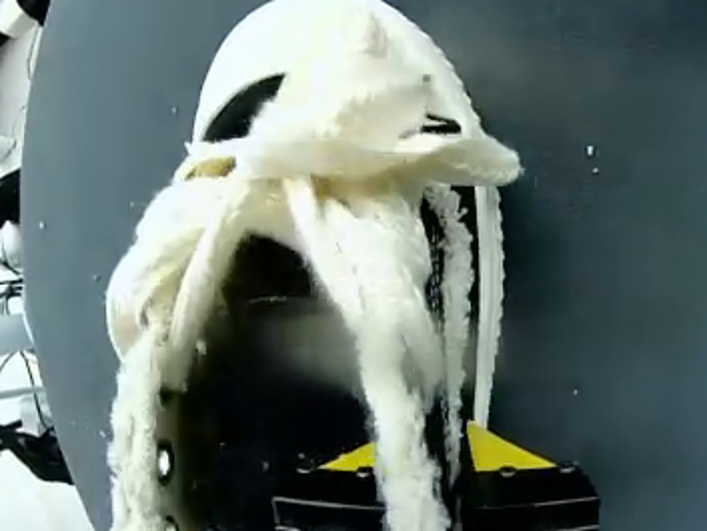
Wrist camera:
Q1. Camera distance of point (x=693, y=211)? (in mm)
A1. 122

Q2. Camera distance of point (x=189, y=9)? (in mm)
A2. 174

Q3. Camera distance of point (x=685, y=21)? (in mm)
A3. 117

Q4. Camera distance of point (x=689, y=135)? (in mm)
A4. 121

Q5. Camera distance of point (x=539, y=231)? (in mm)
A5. 139

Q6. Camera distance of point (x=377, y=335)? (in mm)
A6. 68

